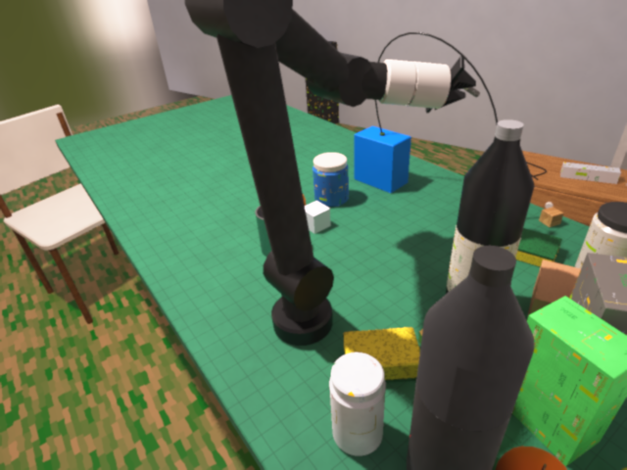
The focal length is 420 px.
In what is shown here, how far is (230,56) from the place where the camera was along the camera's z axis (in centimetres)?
41.4

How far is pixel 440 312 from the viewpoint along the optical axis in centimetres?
34.9

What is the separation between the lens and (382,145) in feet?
3.185

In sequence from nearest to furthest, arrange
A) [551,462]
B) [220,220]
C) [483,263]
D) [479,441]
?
1. [483,263]
2. [479,441]
3. [551,462]
4. [220,220]

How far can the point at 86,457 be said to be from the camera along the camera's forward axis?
4.745 ft

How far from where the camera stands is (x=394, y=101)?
678 millimetres

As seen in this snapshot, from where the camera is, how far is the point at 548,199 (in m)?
1.625

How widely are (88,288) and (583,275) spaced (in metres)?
2.243

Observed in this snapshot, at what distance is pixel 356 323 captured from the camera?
684mm

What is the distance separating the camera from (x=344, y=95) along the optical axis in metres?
0.643

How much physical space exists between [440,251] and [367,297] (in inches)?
7.67

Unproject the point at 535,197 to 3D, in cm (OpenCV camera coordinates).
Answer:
(86.4, -14.7, 165.0)

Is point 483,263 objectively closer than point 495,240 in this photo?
Yes

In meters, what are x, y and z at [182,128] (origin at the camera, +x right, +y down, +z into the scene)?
(-0.456, -0.370, 1.476)

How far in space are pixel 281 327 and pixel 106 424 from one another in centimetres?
127.1

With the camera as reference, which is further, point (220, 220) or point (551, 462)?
point (220, 220)

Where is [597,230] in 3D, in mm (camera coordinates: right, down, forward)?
(452, -7, 676)

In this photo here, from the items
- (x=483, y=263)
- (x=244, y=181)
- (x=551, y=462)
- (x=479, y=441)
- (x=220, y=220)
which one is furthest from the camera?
(x=244, y=181)

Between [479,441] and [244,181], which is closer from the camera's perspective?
[479,441]

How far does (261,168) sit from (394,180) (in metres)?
0.578

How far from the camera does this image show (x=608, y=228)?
2.162ft

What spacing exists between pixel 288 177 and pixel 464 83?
0.357 meters

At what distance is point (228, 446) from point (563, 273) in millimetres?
1237
